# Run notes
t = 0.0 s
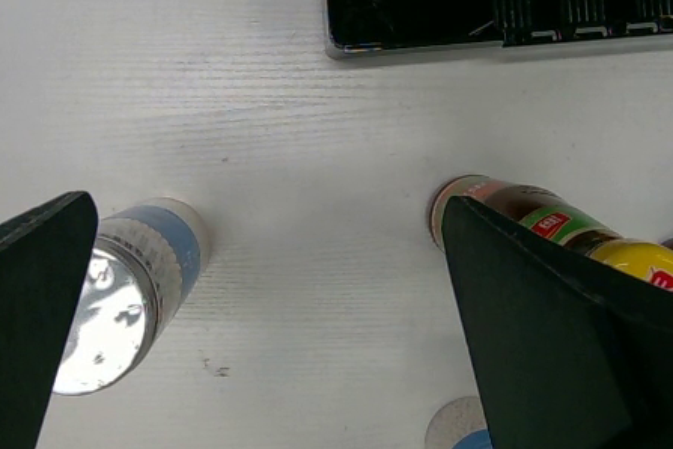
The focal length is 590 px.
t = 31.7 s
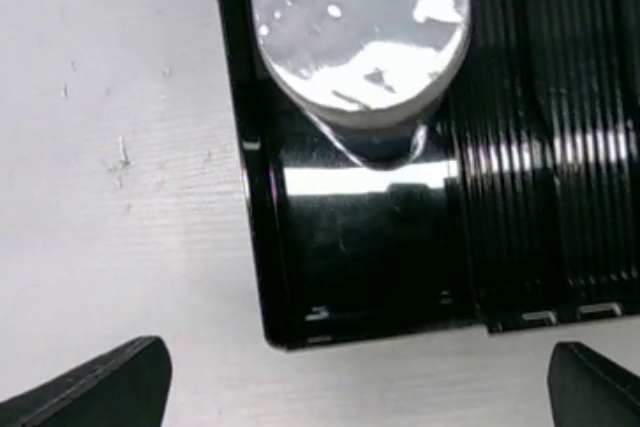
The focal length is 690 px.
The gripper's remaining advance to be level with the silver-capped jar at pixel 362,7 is 7 cm.
